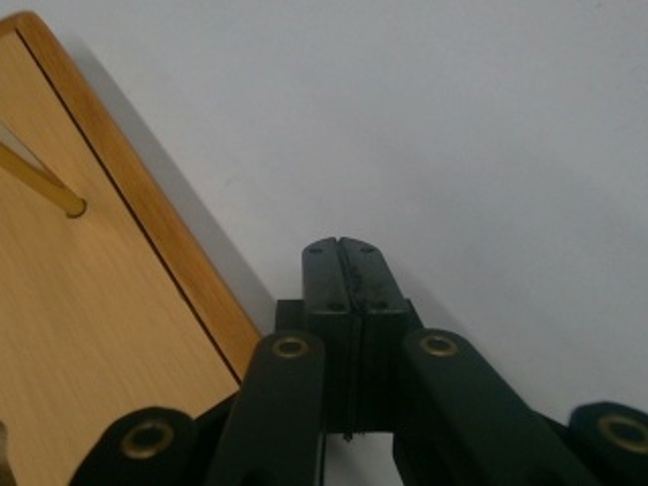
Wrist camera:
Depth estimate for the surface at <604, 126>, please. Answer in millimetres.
144 millimetres

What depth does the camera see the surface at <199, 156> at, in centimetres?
14.5 centimetres

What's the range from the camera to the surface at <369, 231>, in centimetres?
13.3 centimetres

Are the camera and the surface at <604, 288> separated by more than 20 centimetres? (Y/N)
N

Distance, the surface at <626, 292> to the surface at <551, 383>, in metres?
0.034 metres

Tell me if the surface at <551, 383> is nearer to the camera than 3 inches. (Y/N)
N

